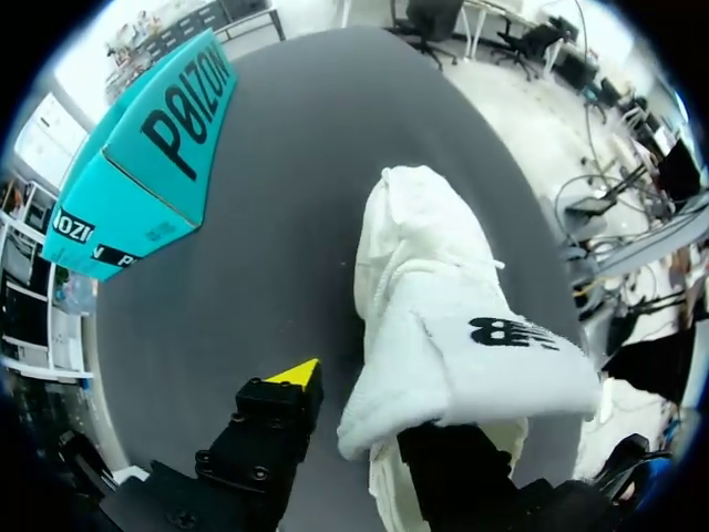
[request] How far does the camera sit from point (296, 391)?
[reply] Approximately 0.083 m.
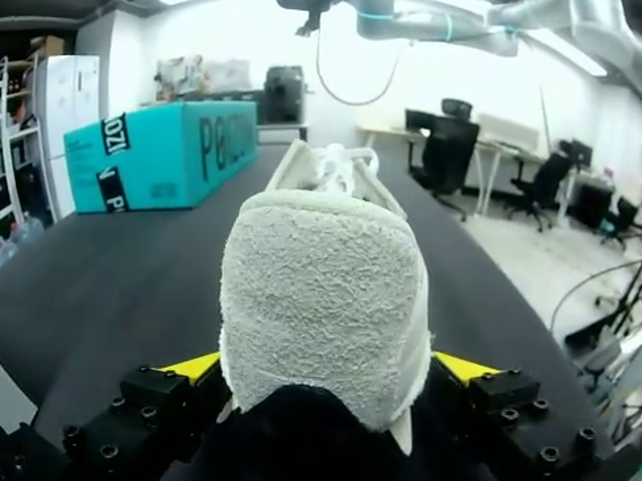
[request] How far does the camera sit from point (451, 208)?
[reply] Approximately 2.571 m.
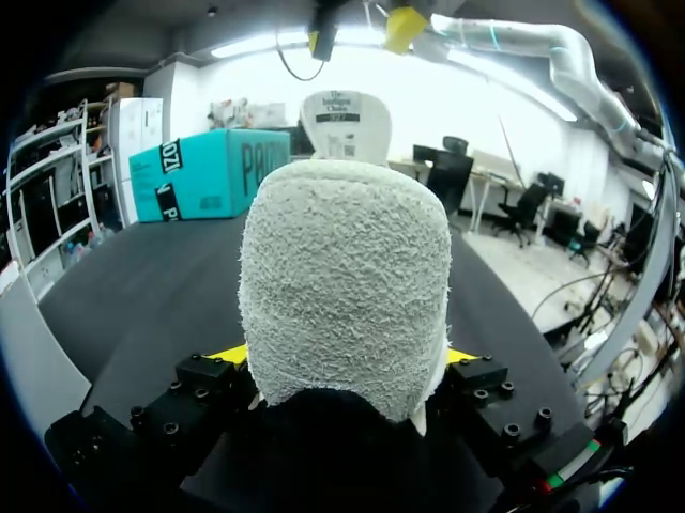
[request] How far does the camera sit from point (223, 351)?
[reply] Approximately 0.129 m.
